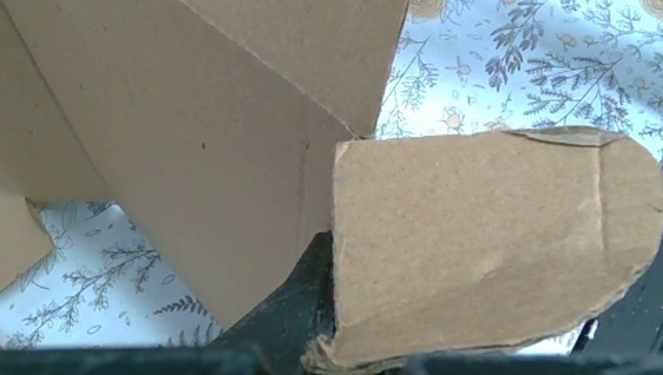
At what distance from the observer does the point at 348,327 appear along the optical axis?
86 millimetres

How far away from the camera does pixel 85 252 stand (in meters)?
0.387

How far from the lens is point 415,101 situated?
450 mm

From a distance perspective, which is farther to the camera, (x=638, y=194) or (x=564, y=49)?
(x=564, y=49)

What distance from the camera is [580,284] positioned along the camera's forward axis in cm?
8.3

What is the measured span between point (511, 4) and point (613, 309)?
10.35 inches

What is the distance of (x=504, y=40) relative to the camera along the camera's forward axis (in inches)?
18.93

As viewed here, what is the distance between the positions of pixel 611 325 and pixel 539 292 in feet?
1.157

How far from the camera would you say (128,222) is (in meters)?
0.396

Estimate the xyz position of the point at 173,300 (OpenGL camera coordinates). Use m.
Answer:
(-0.098, -0.071, -0.378)

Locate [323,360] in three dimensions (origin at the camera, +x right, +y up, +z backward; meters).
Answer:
(-0.001, -0.021, -0.073)

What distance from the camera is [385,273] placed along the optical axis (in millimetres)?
88

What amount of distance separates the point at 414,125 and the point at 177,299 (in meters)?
0.206

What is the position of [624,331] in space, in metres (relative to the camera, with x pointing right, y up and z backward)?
(0.196, -0.096, -0.388)

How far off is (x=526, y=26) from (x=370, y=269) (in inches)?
17.89

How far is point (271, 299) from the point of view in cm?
9.8

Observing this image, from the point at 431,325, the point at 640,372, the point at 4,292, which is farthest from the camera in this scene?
the point at 4,292

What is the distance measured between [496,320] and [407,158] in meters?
0.028

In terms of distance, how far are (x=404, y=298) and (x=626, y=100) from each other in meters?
0.451

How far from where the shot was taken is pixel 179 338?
1.210 ft

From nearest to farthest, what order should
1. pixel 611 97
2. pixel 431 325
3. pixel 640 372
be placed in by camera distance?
1. pixel 640 372
2. pixel 431 325
3. pixel 611 97

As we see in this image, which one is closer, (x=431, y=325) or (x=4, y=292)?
(x=431, y=325)

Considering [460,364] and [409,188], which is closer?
[460,364]
